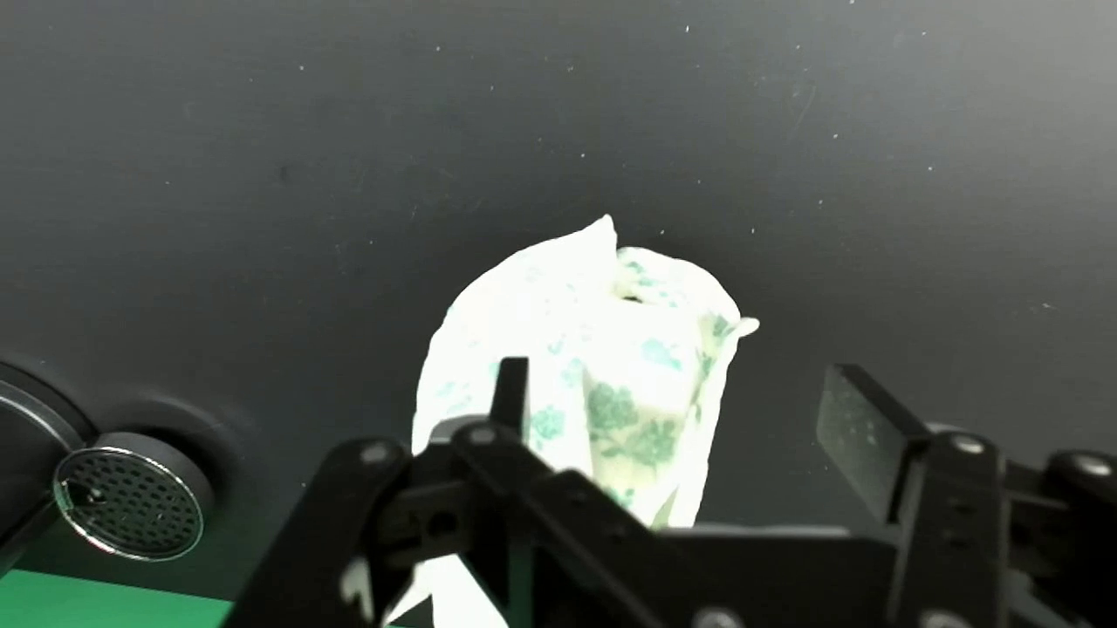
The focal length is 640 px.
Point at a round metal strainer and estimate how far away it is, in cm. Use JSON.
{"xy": [131, 502], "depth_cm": 39.7}
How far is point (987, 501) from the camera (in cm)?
9.5
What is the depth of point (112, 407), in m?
0.398
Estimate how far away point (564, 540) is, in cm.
8.5
